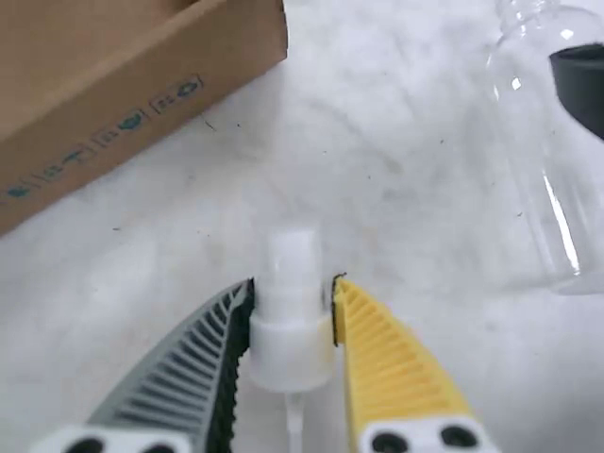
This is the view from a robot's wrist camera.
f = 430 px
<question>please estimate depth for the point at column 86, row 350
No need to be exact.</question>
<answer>172 mm</answer>
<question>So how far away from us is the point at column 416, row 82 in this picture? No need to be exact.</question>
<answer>181 mm</answer>
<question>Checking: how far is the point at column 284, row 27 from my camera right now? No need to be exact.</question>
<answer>166 mm</answer>
